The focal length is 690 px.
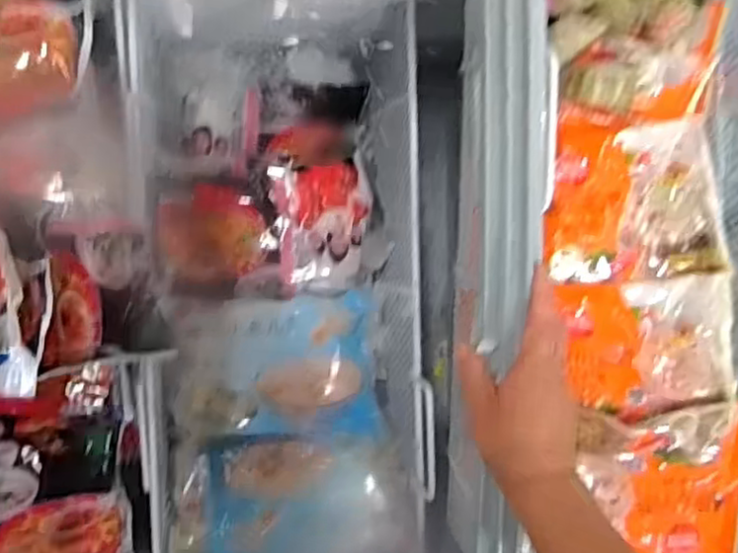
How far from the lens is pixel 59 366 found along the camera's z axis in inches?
23.53

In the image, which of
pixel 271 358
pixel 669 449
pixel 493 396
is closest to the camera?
pixel 493 396

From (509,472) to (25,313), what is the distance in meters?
0.392

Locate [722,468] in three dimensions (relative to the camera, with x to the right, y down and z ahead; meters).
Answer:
(0.308, 0.168, 0.621)

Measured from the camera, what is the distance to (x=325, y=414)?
2.300ft

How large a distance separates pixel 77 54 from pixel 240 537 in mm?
471

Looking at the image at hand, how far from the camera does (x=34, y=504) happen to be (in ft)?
1.963

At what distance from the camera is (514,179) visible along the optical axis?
47.8 centimetres

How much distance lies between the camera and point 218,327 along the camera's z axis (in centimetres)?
68.4

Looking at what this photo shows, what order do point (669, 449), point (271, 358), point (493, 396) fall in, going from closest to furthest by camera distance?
point (493, 396), point (669, 449), point (271, 358)

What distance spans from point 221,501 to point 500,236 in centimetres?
38.9

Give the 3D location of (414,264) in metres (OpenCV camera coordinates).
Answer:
(0.045, -0.012, 0.690)

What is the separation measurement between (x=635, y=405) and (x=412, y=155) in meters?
0.308

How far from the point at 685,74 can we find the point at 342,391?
1.458ft

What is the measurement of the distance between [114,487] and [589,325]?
0.463 metres

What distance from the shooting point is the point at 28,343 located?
21.53 inches

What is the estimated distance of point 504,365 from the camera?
19.30 inches

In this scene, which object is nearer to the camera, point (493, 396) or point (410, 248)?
point (493, 396)

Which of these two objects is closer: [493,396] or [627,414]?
[493,396]

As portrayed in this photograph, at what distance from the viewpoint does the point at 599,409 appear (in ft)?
2.004

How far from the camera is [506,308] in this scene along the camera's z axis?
0.489 meters

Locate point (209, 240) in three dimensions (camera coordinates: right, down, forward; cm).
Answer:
(-15.6, -3.5, 67.0)
